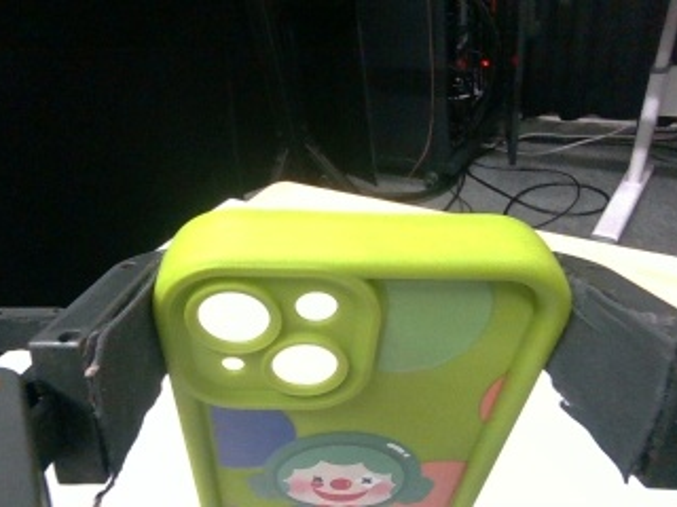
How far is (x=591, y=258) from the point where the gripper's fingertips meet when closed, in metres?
0.42

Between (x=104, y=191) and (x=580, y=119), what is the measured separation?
1947 millimetres

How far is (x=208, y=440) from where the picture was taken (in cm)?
9.5

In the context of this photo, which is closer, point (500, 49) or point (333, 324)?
point (333, 324)

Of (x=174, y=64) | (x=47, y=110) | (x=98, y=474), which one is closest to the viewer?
(x=98, y=474)

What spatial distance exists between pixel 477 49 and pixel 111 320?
2111 mm

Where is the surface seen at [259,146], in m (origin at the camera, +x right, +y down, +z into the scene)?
(-0.281, -0.377, 1.605)

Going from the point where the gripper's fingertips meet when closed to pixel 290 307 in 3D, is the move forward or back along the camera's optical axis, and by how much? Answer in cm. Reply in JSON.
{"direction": "back", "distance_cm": 3.5}

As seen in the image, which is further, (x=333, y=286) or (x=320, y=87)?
(x=320, y=87)

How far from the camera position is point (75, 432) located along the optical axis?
0.06m

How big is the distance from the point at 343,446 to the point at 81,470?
0.05 meters

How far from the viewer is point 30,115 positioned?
90.9 centimetres

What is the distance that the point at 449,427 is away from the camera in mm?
98

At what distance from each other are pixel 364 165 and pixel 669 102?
0.93m

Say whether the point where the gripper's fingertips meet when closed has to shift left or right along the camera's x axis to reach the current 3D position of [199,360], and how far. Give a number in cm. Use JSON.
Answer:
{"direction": "left", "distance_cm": 2.6}

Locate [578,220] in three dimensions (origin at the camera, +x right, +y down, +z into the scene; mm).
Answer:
(773, -107, 1541)

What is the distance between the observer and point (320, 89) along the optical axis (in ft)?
4.99

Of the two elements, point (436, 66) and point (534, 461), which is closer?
point (534, 461)

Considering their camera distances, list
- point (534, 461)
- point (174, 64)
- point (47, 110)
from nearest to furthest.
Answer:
1. point (534, 461)
2. point (47, 110)
3. point (174, 64)

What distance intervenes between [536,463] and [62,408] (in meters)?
0.30

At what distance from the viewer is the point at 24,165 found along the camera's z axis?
921mm

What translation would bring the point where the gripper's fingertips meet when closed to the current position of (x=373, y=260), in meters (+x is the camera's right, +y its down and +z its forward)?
(0.005, -0.005, -0.039)

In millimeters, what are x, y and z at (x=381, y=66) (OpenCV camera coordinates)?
(138, -609, 1503)

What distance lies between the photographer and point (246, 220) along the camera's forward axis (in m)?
0.08

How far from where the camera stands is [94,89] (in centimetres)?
102.7

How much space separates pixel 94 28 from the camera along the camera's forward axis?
998mm

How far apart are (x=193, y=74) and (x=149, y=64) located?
161 millimetres
